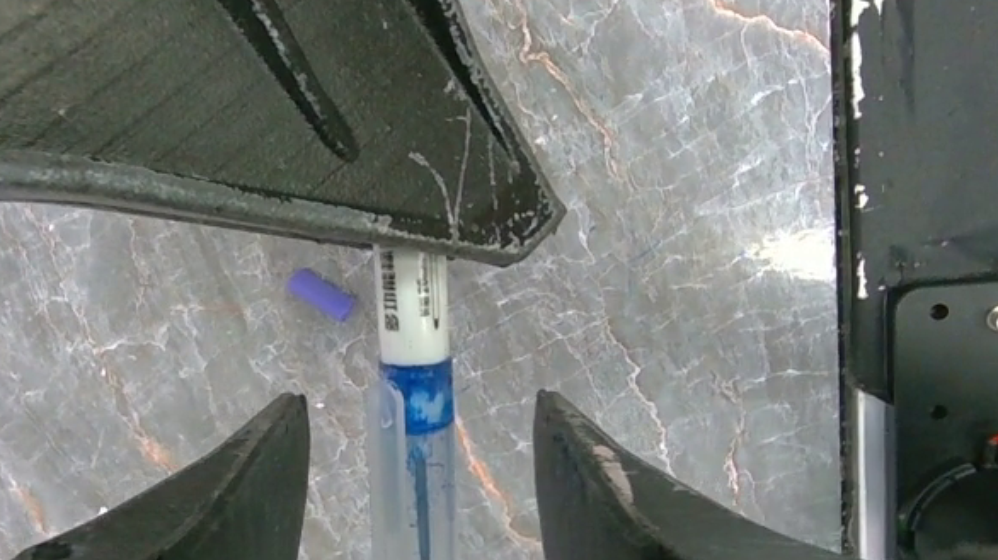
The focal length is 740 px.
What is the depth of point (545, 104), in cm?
29.9
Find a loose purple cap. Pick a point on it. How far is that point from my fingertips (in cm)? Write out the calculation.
Where the fingertips would meet: at (419, 409), depth ~ 14.9 cm
Loose purple cap: at (324, 297), depth ~ 33.8 cm
Forward = object depth - fingertip depth = 33.8 - 14.9 = 18.9 cm
Right of the fingertips ~ -4.6 cm
Down from the fingertips ~ -2.8 cm
Distance = sqrt(forward**2 + right**2 + down**2) = sqrt(18.9**2 + (-4.6)**2 + (-2.8)**2) = 19.7 cm
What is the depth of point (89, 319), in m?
0.384
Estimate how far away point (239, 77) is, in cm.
8.9
